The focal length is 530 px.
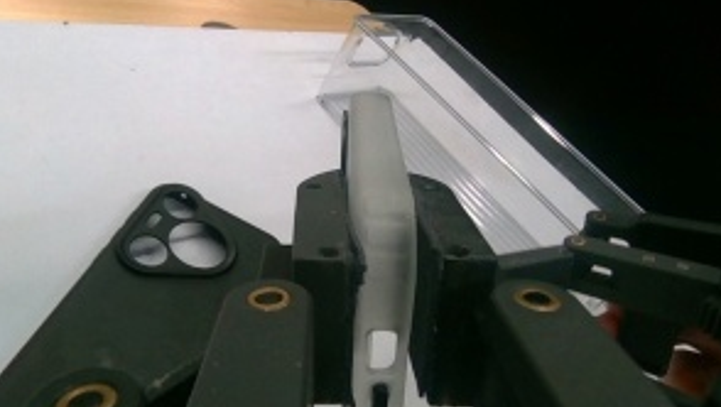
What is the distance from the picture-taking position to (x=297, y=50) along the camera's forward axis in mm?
467

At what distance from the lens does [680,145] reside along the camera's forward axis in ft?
3.503

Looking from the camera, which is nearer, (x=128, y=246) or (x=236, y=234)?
(x=128, y=246)

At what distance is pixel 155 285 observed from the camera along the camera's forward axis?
22.9cm

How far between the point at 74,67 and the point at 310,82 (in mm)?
183

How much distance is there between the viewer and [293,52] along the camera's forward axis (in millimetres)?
459

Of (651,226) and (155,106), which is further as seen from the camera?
(155,106)

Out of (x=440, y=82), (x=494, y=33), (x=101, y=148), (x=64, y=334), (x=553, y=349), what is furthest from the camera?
(x=494, y=33)

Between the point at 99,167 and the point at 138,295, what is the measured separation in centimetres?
8.9

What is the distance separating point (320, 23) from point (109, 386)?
0.568 metres

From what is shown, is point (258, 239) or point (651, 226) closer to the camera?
point (651, 226)

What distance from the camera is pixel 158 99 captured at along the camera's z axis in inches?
13.12

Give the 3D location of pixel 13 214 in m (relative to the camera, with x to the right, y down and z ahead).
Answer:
(-0.159, 0.005, 0.229)

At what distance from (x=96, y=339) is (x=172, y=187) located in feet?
0.309

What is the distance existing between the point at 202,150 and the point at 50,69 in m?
0.102

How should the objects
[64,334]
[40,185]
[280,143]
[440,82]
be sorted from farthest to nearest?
[440,82], [280,143], [40,185], [64,334]

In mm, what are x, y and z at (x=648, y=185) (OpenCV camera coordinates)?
(572, -37, 1114)

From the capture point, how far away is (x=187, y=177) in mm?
299

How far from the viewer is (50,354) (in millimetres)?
187

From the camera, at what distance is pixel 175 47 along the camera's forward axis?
1.247 feet

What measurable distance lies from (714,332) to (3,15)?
1.420 feet

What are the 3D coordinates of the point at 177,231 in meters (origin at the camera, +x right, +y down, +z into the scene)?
(-0.095, 0.015, 0.269)

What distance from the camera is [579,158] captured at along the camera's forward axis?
0.404 meters
